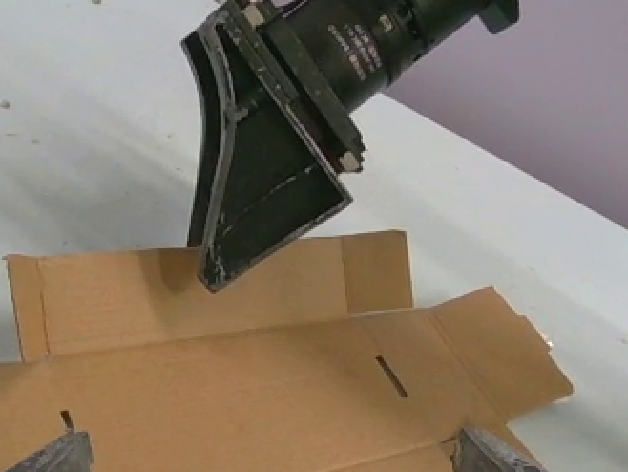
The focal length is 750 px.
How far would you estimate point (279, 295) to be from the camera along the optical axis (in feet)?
1.32

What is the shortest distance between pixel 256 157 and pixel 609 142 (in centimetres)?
51.2

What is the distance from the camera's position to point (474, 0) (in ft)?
1.12

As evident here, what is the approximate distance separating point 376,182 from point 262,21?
0.30m

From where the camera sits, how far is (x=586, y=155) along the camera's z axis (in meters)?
0.74

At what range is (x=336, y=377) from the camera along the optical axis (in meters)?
0.39

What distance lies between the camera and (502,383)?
425 mm

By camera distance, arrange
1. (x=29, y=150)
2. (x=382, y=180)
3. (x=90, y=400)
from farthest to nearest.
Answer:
(x=382, y=180)
(x=29, y=150)
(x=90, y=400)

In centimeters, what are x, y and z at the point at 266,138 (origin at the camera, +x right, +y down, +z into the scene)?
(-2.0, -3.8, 30.8)

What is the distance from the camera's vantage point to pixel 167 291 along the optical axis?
0.37m

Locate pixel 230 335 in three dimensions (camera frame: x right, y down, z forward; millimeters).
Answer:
(-45, 53, 385)

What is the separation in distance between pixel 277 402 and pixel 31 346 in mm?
118

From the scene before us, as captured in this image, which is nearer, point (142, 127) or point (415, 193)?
point (142, 127)

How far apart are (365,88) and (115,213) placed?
0.631 feet

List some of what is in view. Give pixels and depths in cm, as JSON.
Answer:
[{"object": "box", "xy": [273, 467], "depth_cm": 32.2}]

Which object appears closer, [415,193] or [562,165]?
[415,193]

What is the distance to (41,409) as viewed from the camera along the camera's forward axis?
1.012ft

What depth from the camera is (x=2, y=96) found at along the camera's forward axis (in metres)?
0.51
